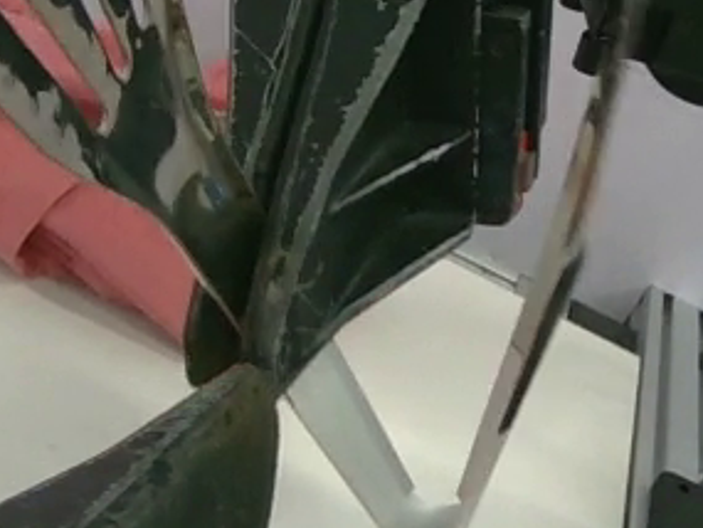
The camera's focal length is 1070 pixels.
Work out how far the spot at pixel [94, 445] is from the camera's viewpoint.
462 millimeters.

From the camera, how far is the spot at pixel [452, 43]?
228 millimeters.

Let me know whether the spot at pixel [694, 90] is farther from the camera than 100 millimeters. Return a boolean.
True

